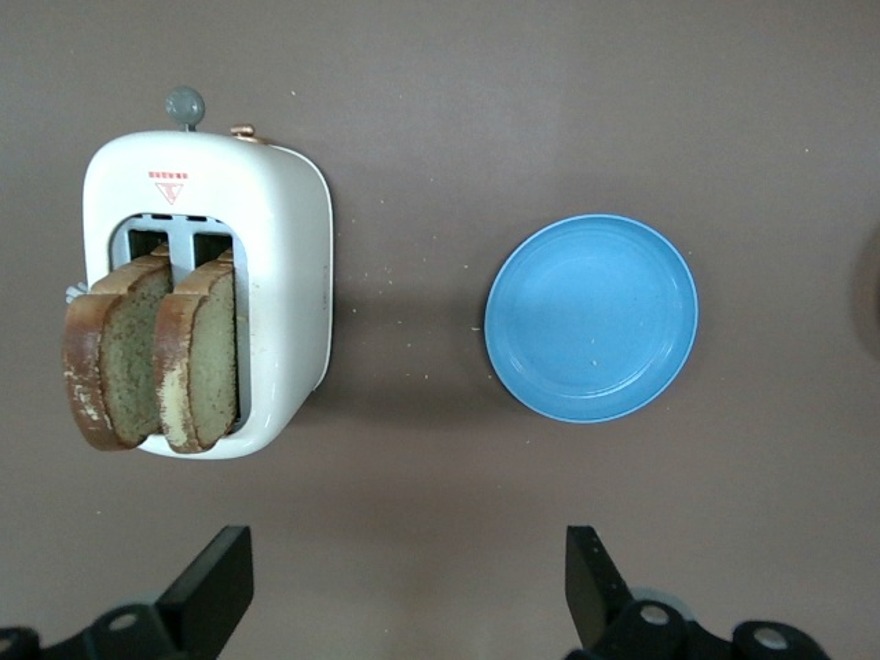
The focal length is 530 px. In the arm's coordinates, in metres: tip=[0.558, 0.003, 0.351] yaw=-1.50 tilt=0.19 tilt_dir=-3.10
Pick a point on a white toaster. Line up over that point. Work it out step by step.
White toaster: pixel (202, 193)
Going straight down, the gripper lands at: (436, 298)
Offset right in the image ~ -0.139 m
Offset up in the image ~ 0.102 m
Image right, in the arm's axes = (cos(yaw), sin(yaw)) = (cos(-1.50), sin(-1.50)) = (0.071, -0.997)
Image up, in the arm's axes = (-sin(yaw), cos(yaw)) = (0.997, 0.071)
Move = offset right * image right + offset up * image up = -0.139 * (0.071, -0.997) + 0.102 * (0.997, 0.071) = (0.092, 0.146) m
Goal = tip + move = (0.558, 0.003) + (0.092, 0.146) = (0.650, 0.149) m
Distance to move = sqrt(0.092**2 + 0.146**2) = 0.173 m
Lined up to begin with (within 0.02 m)? 0.173 >= 0.02, so no
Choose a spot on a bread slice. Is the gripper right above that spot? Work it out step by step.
Bread slice: pixel (107, 322)
Going straight down, the gripper lands at: (436, 298)
Offset right in the image ~ -0.172 m
Offset up in the image ~ 0.036 m, after correcting for the viewing angle (in raw pixels, the point is below the landing spot)
Image right, in the arm's axes = (cos(yaw), sin(yaw)) = (cos(-1.50), sin(-1.50)) = (0.071, -0.997)
Image up, in the arm's axes = (-sin(yaw), cos(yaw)) = (0.997, 0.071)
Move = offset right * image right + offset up * image up = -0.172 * (0.071, -0.997) + 0.036 * (0.997, 0.071) = (0.024, 0.174) m
Goal = tip + move = (0.558, 0.003) + (0.024, 0.174) = (0.582, 0.177) m
Distance to move = sqrt(0.024**2 + 0.174**2) = 0.176 m
Lined up (within 0.02 m)? 0.176 >= 0.02, so no
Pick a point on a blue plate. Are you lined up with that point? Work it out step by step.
Blue plate: pixel (591, 310)
Going straight down, the gripper lands at: (436, 298)
Offset right in the image ~ 0.149 m
Offset up in the image ~ -0.014 m
Image right, in the arm's axes = (cos(yaw), sin(yaw)) = (cos(-1.50), sin(-1.50)) = (0.071, -0.997)
Image up, in the arm's axes = (-sin(yaw), cos(yaw)) = (0.997, 0.071)
Move = offset right * image right + offset up * image up = 0.149 * (0.071, -0.997) + (-0.014) * (0.997, 0.071) = (-0.003, -0.150) m
Goal = tip + move = (0.558, 0.003) + (-0.003, -0.150) = (0.555, -0.147) m
Distance to move = sqrt((-0.003)**2 + (-0.150)**2) = 0.150 m
Lined up (within 0.02 m)? 0.150 >= 0.02, so no
